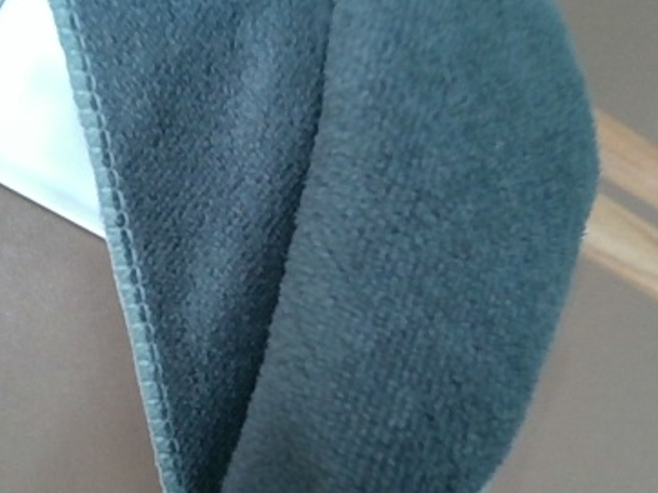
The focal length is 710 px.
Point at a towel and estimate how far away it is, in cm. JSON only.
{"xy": [326, 77], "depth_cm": 13.8}
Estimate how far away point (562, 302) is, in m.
0.126
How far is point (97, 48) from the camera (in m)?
0.138
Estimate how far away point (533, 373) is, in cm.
12.0
